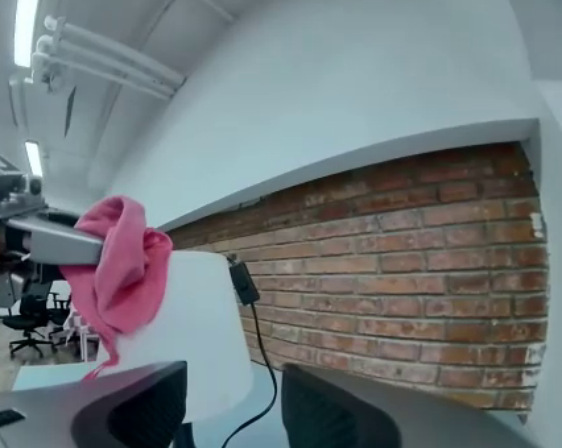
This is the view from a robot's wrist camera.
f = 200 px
1. From the camera, how far is the point at x=358, y=385? In cm, please.
6.1 centimetres.
2. Depth reading at the point at x=317, y=133? In cm, please.
About 60.0 centimetres.
3. In terms of depth, which comes first from the camera: the point at x=276, y=166 or the point at x=397, y=194?
That's the point at x=397, y=194.
4. If you measured from the camera, how much farther would the point at x=346, y=125 be than the point at x=205, y=301? In cm, please.
Approximately 37.4 centimetres.
5. What distance separates the point at x=397, y=194 from the point at x=317, y=133? In cm, please.
Around 28.9 centimetres, point to point.
6. Guess how far the point at x=193, y=127 is from the lens. In cm, please.
111.4 centimetres.
